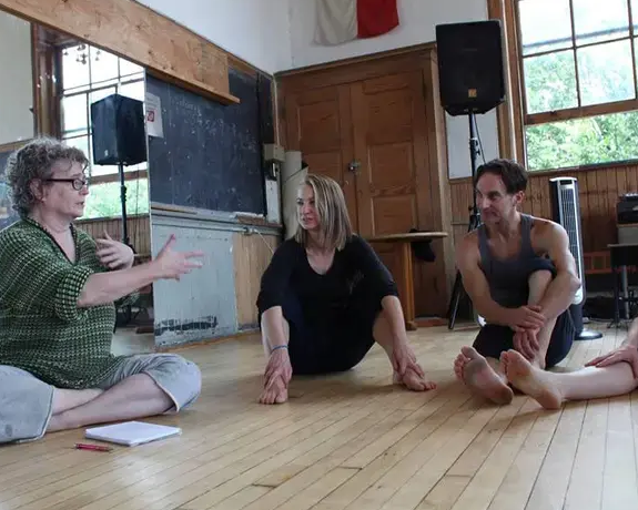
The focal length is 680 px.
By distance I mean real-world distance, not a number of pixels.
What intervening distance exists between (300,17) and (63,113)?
3.38m

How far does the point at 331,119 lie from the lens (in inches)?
238

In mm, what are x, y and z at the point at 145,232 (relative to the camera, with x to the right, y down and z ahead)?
(-1071, -140, 4199)

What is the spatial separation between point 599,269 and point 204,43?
339cm

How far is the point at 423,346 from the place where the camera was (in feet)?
12.3

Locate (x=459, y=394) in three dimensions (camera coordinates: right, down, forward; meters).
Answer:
(0.45, 0.45, 2.18)

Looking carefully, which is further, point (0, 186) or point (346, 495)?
point (0, 186)

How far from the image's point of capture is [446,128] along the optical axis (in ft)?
18.9

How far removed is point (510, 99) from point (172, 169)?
9.35 feet

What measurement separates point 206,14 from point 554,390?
4.31 m

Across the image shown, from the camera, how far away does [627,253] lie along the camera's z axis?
14.1ft

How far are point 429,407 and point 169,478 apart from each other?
883 mm

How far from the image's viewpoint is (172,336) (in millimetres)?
4428

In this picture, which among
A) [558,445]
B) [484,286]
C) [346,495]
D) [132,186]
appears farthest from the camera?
[132,186]

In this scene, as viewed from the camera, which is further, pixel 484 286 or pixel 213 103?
pixel 213 103

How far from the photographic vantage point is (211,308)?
4934 mm

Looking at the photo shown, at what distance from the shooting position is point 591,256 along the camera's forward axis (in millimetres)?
5162

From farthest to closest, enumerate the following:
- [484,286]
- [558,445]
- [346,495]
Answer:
[484,286] > [558,445] > [346,495]

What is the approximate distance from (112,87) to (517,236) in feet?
8.58

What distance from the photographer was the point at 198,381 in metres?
2.14

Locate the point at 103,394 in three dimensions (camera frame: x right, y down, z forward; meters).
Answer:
(-0.62, 0.40, 1.94)

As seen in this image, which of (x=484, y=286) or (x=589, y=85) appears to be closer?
(x=484, y=286)

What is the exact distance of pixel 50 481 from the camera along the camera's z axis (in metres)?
1.40
